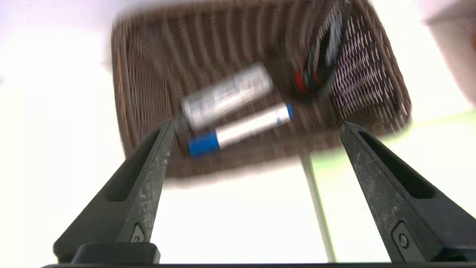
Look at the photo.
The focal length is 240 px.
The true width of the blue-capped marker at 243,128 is 2.7 cm.
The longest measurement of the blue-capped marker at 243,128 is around 15.8 cm.
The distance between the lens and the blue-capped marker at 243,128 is 33.6 cm.
